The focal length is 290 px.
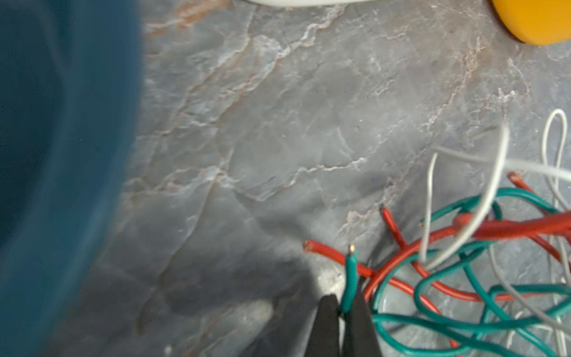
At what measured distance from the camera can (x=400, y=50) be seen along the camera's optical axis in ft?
0.421

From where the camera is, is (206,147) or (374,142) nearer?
(206,147)

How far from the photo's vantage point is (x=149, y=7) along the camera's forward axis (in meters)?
0.095

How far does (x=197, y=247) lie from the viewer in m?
0.098

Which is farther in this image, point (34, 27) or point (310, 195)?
point (310, 195)

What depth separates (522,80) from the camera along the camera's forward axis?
0.533 ft

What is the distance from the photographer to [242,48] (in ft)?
0.341

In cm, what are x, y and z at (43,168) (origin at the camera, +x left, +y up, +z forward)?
(5.9, 0.3, 8.5)

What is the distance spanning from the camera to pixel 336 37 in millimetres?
117

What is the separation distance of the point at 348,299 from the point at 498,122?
13.9 centimetres

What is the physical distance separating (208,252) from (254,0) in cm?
7.8

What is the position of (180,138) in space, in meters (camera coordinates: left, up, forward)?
(0.031, 0.012, 0.097)

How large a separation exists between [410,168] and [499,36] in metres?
0.113

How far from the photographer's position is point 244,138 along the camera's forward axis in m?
0.104

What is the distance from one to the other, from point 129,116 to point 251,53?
0.043 meters

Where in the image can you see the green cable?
(350, 277)

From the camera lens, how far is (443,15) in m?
0.139

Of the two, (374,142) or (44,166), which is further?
(374,142)
